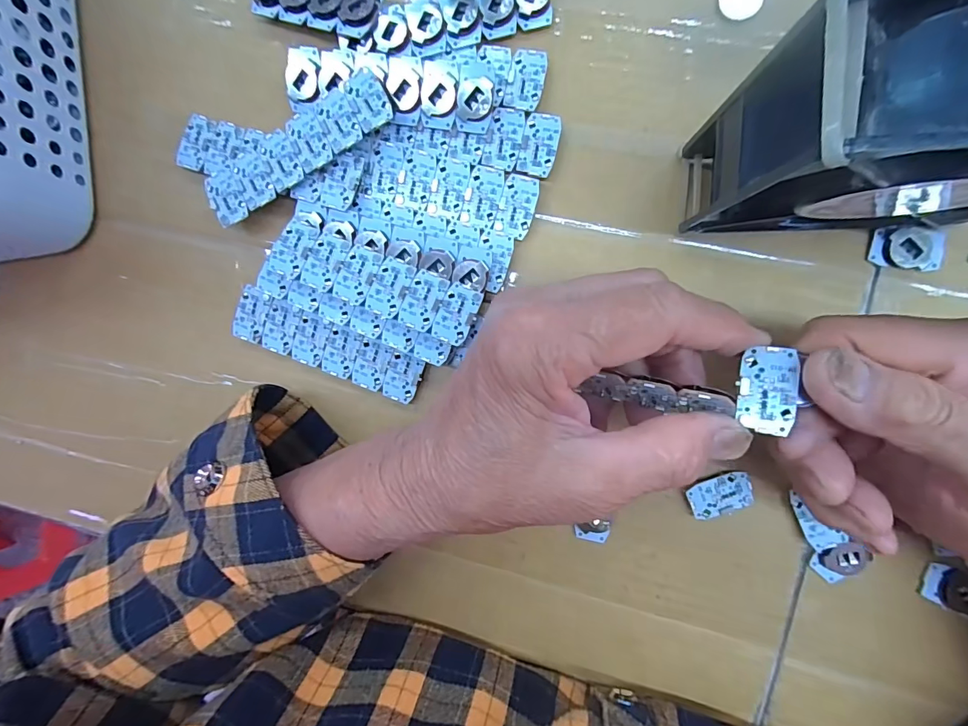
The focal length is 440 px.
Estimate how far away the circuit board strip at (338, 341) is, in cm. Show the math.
Edge pixels: (235, 308), (420, 382)
Physical size: about 10.7 cm
Apparent size = sqrt((420 - 235)^2 + (382 - 308)^2) = 199 px
Depth = focal length * physical size / apparent size = 440 * 10.7 / 199 = 23.7 cm
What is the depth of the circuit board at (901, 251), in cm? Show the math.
Edge pixels: (868, 244), (945, 251)
Physical size: about 3.5 cm
Apparent size = sqrt((945 - 868)^2 + (251 - 244)^2) = 77 px
Depth = focal length * physical size / apparent size = 440 * 3.5 / 77 = 20.0 cm
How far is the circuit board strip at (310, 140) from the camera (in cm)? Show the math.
Edge pixels: (211, 206), (384, 90)
Physical size: about 10.6 cm
Apparent size = sqrt((384 - 211)^2 + (206 - 90)^2) = 208 px
Depth = focal length * physical size / apparent size = 440 * 10.6 / 208 = 22.4 cm
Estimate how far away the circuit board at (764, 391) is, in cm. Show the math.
Edge pixels: (767, 345), (767, 435)
Physical size: about 3.1 cm
Apparent size = 435 - 345 = 90 px
Depth = focal length * physical size / apparent size = 440 * 3.1 / 90 = 15.2 cm
